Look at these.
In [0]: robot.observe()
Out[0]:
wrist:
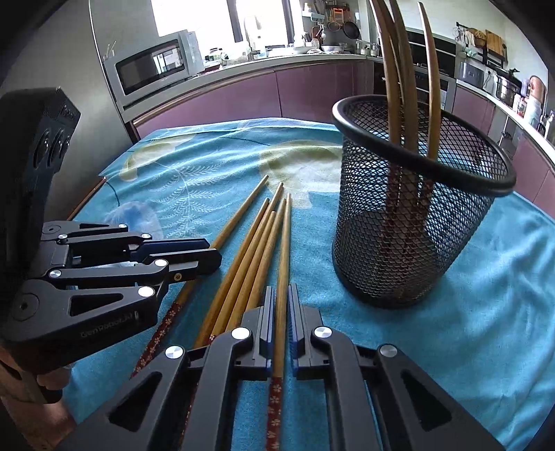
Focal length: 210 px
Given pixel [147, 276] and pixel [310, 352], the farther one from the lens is pixel [147, 276].
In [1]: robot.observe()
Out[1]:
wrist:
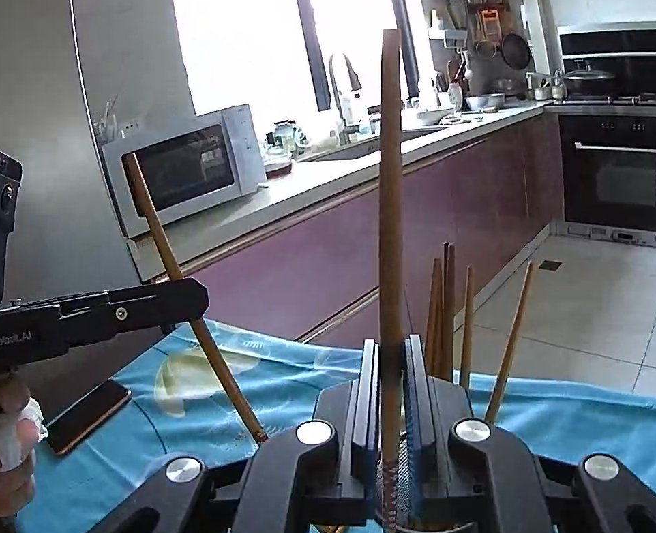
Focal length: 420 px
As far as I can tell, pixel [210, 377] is 536 mm from the camera.
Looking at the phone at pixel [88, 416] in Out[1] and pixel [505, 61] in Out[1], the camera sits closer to the phone at pixel [88, 416] in Out[1].
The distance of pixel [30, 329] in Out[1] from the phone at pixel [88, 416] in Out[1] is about 470 mm.
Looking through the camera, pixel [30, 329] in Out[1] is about 127 mm away.
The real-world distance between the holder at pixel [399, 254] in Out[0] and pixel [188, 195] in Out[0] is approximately 208 mm.
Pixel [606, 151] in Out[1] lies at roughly 1811 mm from the camera.
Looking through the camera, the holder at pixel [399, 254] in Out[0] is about 84 mm away.
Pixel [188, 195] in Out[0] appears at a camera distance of 214 mm.
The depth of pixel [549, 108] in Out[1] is 1955 mm.
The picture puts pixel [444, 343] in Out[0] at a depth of 91 mm.
